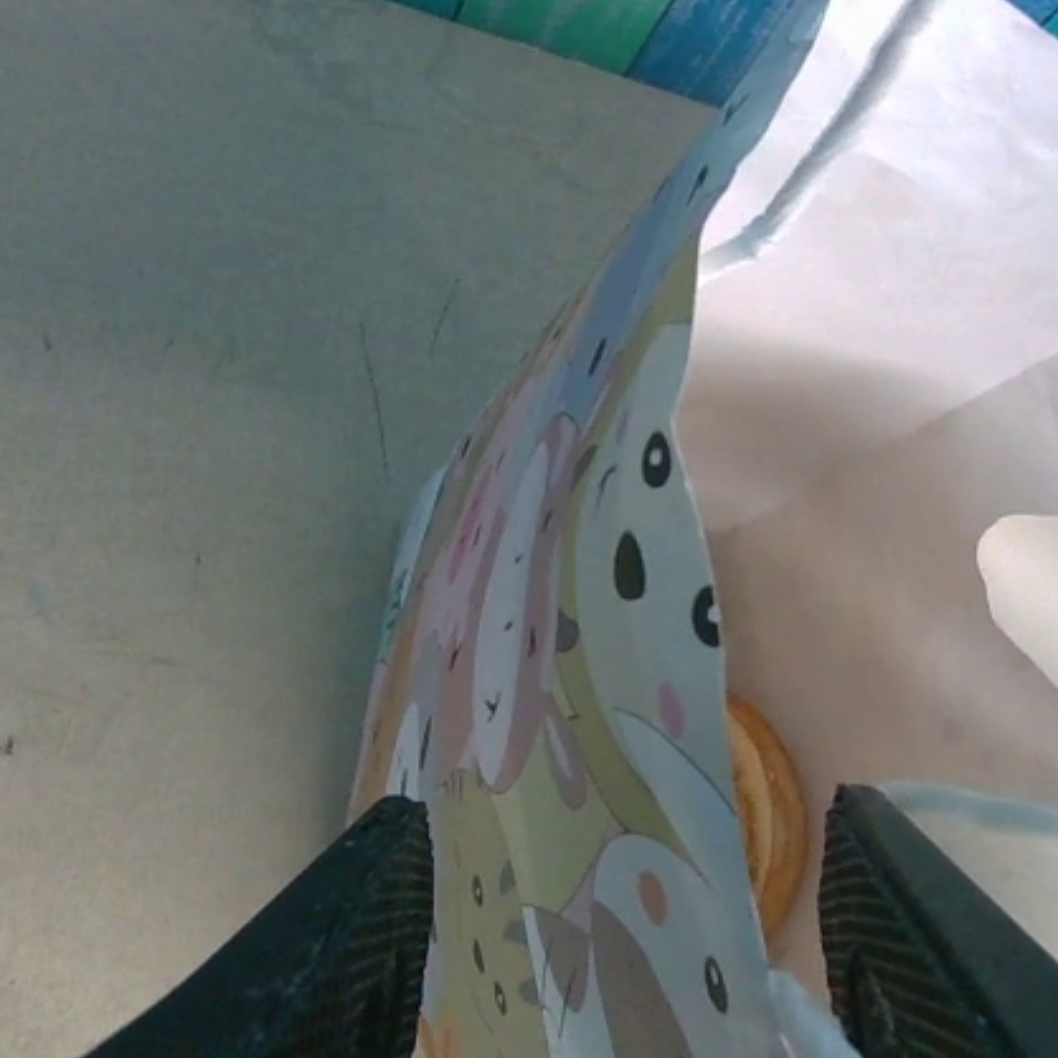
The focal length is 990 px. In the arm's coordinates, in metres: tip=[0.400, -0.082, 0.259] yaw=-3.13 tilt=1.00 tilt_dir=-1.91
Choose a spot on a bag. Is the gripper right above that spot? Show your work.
Bag: pixel (1031, 262)
Going straight down, the gripper lands at: (627, 842)
Offset right in the image ≈ 0.102 m
Offset up in the image ≈ 0.119 m
Image right, in the arm's axes = (cos(yaw), sin(yaw)) = (cos(-3.13), sin(-3.13)) = (-1.000, -0.012)
Image up, in the arm's axes = (-sin(yaw), cos(yaw)) = (0.012, -1.000)
Move = offset right × image right + offset up × image up = 0.102 × (-1.000, -0.012) + 0.119 × (0.012, -1.000) = (-0.101, -0.120) m
Goal = tip + move = (0.400, -0.082) + (-0.101, -0.120) = (0.299, -0.202) m
Length of the move = √((-0.101)² + (-0.120)²) = 0.157 m
Lined up (within 0.02 m)? 0.157 ≥ 0.02, so no
